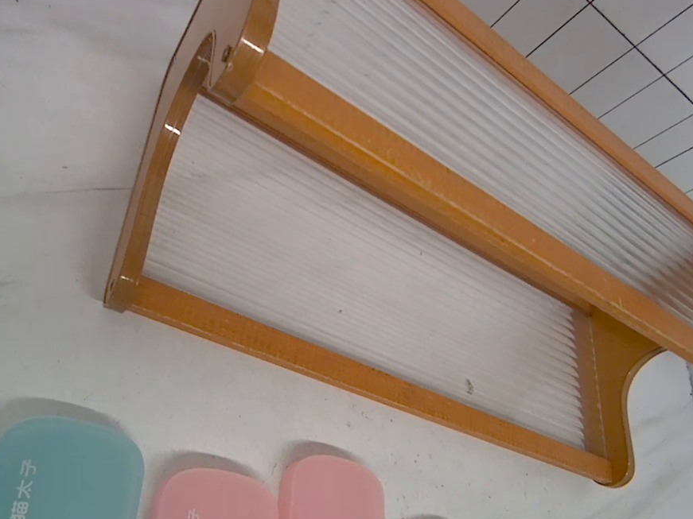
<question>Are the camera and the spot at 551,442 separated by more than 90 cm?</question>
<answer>no</answer>
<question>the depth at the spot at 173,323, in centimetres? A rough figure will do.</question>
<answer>The depth is 30 cm.</answer>
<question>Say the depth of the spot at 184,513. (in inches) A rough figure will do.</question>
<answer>I'd say 10 in.</answer>
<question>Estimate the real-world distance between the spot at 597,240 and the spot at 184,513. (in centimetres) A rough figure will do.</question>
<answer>Close to 30 cm.</answer>
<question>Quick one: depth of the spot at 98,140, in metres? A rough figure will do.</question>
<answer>It's 0.34 m away.</answer>
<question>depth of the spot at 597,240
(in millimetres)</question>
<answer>It's about 375 mm away.</answer>
